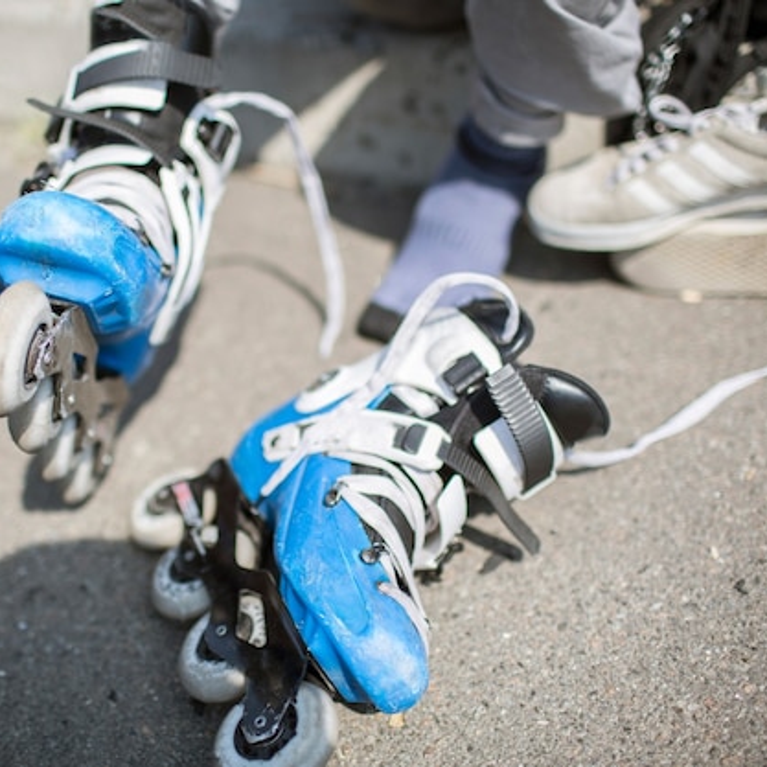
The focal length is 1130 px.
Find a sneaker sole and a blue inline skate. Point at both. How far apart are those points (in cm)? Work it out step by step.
Sneaker sole: pixel (707, 212), depth ≈ 89.0 cm
Blue inline skate: pixel (355, 521), depth ≈ 69.3 cm
Offset across the image ≈ 36.0 cm
Depth offset = 89.0 − 69.3 = 19.7 cm
Total distance = √(offset across the image² + depth offset²) = √(36.0² + 19.7²) = 41.0 cm
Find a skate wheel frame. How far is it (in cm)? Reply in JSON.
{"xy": [50, 387], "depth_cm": 71.7}
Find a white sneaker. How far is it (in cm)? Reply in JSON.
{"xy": [712, 168], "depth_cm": 86.8}
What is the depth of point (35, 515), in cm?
86.1
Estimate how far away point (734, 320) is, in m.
0.908
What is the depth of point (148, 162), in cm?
80.4
